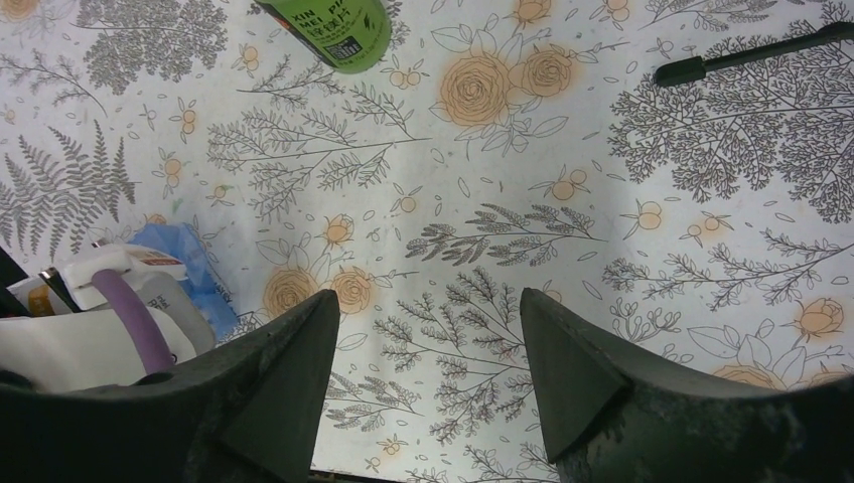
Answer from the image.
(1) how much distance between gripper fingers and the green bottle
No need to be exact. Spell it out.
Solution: sixteen centimetres
